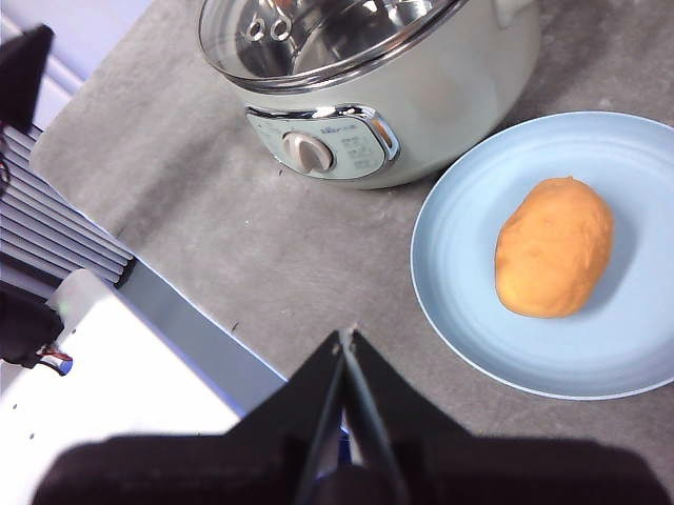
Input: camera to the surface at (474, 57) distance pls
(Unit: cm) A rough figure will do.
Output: 31 centimetres
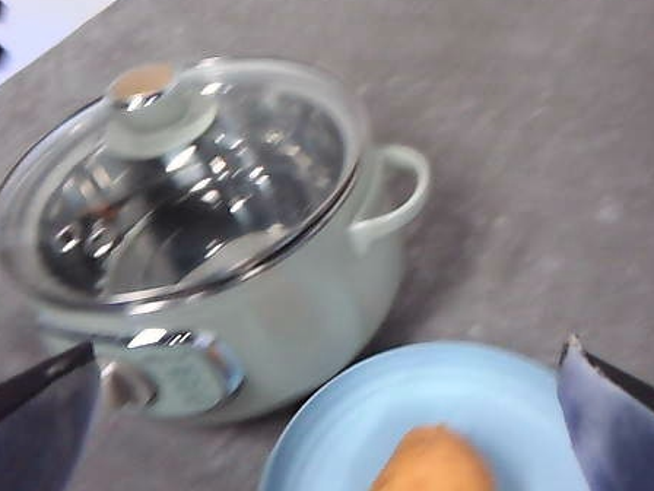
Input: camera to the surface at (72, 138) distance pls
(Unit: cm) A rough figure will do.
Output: 46 centimetres
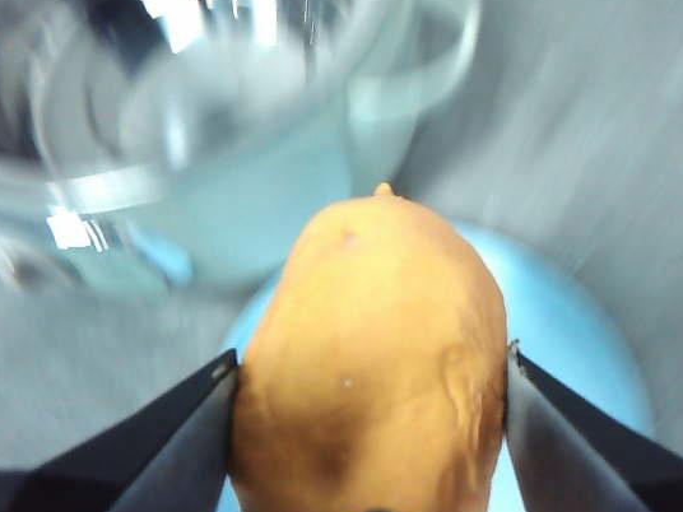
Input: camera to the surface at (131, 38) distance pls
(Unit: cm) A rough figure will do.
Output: 34 centimetres
